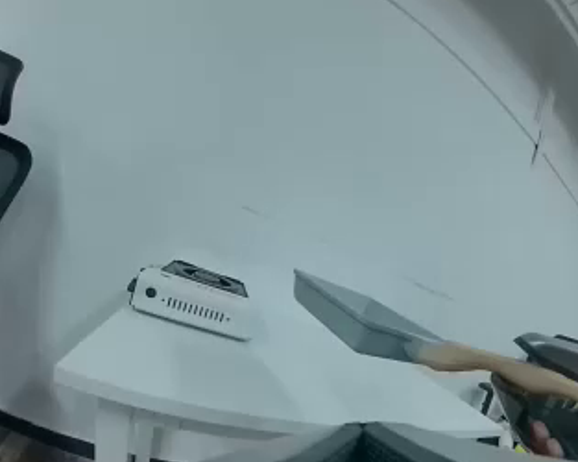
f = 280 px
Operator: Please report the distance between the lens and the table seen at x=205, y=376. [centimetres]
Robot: 40.4 centimetres.
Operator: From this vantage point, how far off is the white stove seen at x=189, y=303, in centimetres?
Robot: 57.5 centimetres.
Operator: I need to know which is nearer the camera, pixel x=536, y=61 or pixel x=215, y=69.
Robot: Pixel x=215, y=69.
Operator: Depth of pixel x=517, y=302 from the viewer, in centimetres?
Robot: 124.6 centimetres.
